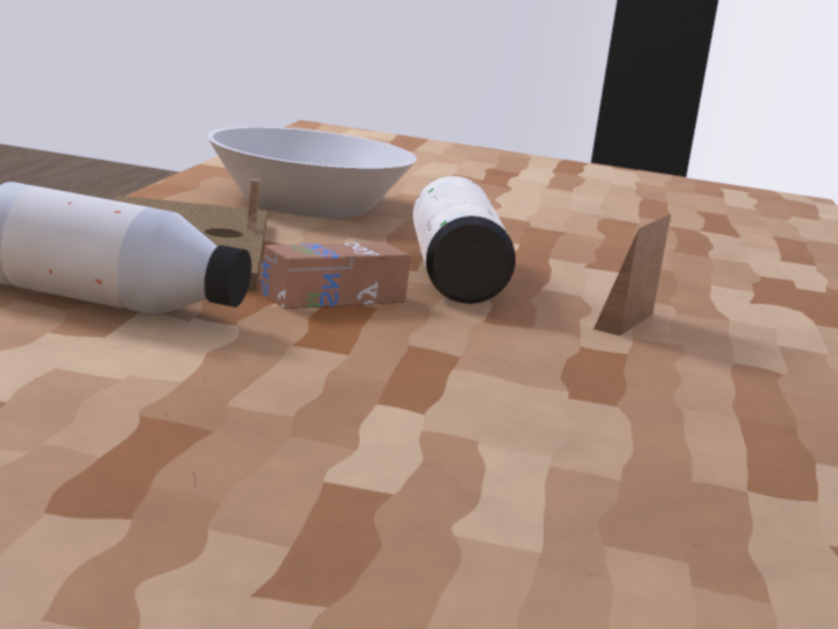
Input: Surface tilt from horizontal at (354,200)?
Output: 52°
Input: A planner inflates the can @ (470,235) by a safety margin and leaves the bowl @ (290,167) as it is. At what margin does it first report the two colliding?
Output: 6 cm
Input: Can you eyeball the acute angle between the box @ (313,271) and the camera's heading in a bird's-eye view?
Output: 56°
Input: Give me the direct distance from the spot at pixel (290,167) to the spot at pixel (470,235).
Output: 20 cm
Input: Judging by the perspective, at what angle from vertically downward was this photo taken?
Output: 74°
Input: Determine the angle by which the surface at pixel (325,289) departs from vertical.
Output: 0°
